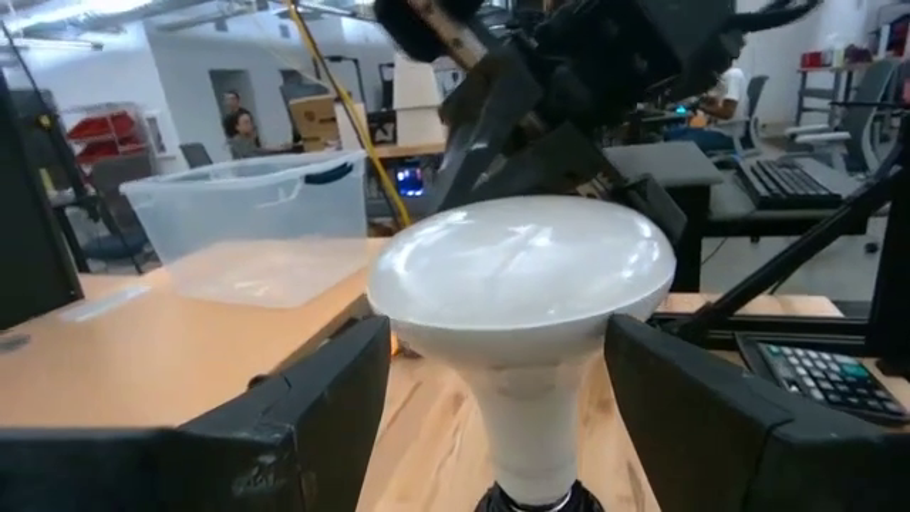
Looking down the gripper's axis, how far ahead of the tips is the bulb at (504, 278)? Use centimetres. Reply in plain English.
Looks like 1.9 cm.
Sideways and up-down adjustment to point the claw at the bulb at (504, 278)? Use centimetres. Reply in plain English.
Slide 0.2 cm right and 0.8 cm up.
